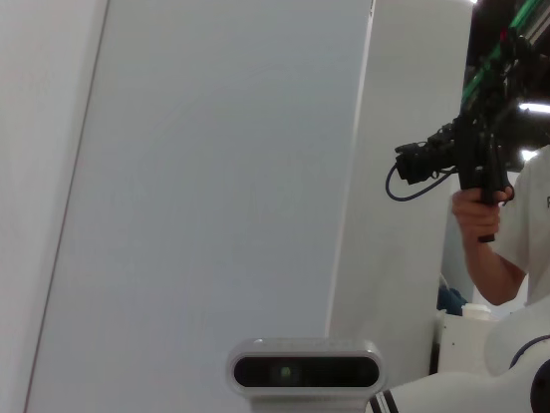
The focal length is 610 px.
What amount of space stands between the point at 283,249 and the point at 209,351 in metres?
0.171

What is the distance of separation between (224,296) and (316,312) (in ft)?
0.419

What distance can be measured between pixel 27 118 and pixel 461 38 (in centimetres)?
152.6

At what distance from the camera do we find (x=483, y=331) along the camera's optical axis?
5.525 ft

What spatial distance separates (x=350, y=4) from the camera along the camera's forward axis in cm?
88.3

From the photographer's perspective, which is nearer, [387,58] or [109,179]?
[109,179]

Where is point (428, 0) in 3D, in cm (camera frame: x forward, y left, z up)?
(194.5, -48.7, 65.2)

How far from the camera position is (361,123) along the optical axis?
1.882 meters

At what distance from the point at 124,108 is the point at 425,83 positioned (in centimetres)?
124.4

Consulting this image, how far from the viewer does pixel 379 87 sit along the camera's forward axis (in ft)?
6.234

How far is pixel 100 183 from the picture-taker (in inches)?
34.21

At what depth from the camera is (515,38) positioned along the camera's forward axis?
1224mm

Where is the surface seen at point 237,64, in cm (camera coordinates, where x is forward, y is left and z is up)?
(88.1, 5.4, 20.6)

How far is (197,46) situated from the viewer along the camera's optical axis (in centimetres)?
88.9

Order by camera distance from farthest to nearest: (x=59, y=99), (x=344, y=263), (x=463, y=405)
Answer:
(x=344, y=263) > (x=59, y=99) > (x=463, y=405)

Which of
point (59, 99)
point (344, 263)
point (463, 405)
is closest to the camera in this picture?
point (463, 405)

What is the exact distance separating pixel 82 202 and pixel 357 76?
430mm

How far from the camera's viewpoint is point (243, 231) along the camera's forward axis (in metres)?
0.846

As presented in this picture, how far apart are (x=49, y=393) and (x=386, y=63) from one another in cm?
144.7

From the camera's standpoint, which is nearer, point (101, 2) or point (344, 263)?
point (101, 2)

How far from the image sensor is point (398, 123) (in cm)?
187.4

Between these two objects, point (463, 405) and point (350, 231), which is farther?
point (350, 231)

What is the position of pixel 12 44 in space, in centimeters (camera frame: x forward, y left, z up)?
(68.4, 29.3, 18.1)
